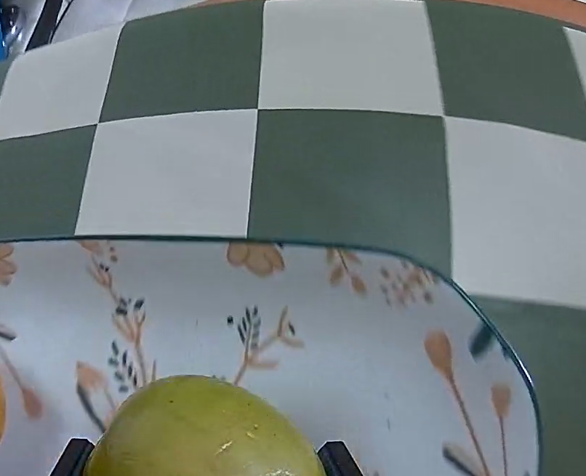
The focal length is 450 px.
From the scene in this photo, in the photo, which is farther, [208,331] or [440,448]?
[208,331]

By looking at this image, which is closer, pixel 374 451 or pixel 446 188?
pixel 374 451

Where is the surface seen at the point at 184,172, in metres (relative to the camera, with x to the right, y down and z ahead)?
(-0.043, -0.027, 0.178)

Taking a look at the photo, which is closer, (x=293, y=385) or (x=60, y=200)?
(x=293, y=385)

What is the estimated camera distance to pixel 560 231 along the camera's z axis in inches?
5.98

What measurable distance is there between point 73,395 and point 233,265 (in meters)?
0.08

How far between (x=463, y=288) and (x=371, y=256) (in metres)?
0.04

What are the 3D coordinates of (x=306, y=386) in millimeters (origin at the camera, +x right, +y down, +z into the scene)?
(5, 47, 137)

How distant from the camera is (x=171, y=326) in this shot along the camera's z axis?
5.88 inches

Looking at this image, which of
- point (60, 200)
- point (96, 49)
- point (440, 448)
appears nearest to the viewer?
point (440, 448)

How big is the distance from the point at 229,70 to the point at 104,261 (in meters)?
0.10

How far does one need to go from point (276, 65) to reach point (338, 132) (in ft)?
0.14

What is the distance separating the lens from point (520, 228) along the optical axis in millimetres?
154

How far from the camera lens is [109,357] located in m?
0.15

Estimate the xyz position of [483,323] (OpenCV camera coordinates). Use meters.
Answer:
(0.059, 0.023, 0.126)

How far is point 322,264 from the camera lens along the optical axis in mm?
148

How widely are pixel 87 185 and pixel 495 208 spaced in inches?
6.63

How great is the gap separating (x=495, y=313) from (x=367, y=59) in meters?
0.11

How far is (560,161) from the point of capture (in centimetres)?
15.9

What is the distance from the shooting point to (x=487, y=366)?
121 millimetres

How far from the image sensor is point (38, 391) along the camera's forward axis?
0.15 meters

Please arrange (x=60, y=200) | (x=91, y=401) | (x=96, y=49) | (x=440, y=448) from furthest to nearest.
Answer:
(x=96, y=49)
(x=60, y=200)
(x=91, y=401)
(x=440, y=448)

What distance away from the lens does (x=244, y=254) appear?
154 millimetres
